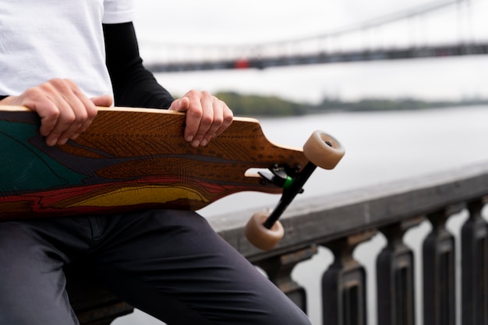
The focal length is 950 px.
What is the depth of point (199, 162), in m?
1.406
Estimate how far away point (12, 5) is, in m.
1.351
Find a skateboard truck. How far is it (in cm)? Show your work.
Position in the image: (292, 185)
Opposite edges: (252, 243), (330, 136)
Size in the image = √((330 - 252)² + (243 - 136)²) = 132 px
Physical size ≈ 21.0 cm
Distance from the camera = focal length · physical size / size in the image = 950 · 21.0 / 132 = 151.1 cm
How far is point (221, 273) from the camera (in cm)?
140.4
